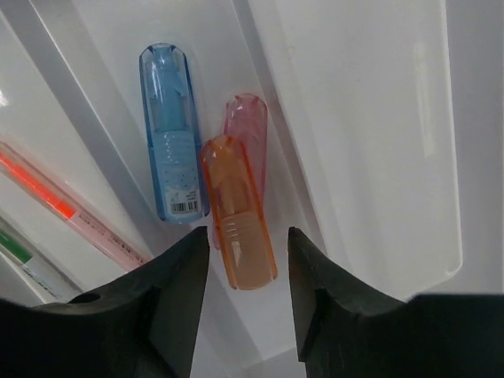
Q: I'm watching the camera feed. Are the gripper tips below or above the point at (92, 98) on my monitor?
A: below
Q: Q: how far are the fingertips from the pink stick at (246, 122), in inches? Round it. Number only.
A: 2
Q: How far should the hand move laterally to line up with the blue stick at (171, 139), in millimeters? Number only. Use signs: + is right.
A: -35
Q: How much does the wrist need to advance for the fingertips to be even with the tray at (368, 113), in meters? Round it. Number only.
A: 0.07
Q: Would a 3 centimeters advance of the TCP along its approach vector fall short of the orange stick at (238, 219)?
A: no
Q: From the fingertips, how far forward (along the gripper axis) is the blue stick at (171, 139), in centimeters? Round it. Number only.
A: 4
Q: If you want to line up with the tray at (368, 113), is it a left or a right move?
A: right
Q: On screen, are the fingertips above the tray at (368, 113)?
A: no
